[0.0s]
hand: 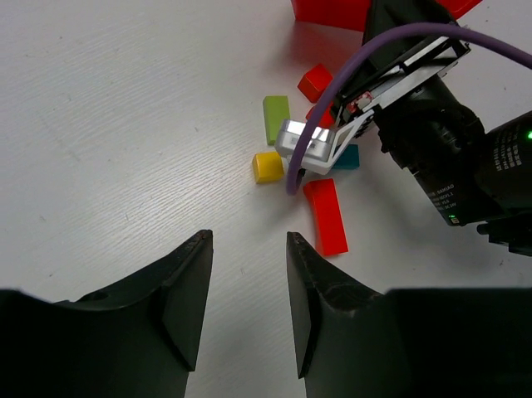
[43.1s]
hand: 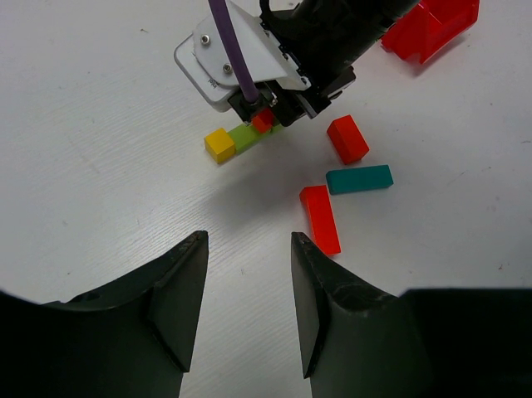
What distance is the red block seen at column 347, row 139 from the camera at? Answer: Approx. 376mm
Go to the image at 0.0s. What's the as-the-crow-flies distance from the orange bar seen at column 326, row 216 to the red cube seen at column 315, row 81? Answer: Approx. 143mm
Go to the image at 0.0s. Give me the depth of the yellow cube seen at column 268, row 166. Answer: Approx. 318mm
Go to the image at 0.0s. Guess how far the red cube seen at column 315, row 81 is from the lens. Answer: Approx. 343mm
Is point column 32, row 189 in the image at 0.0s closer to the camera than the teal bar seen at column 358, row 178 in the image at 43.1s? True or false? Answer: True
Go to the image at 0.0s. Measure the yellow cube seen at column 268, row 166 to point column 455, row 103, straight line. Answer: Approx. 162mm
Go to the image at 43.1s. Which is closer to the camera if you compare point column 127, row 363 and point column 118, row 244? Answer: Point column 127, row 363
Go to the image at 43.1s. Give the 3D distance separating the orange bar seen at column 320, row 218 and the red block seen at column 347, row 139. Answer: Approx. 103mm
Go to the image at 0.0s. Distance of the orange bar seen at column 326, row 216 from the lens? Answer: Approx. 320mm
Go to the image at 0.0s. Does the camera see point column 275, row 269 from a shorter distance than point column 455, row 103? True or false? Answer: False
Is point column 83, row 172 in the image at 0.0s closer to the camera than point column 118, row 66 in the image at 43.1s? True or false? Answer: True
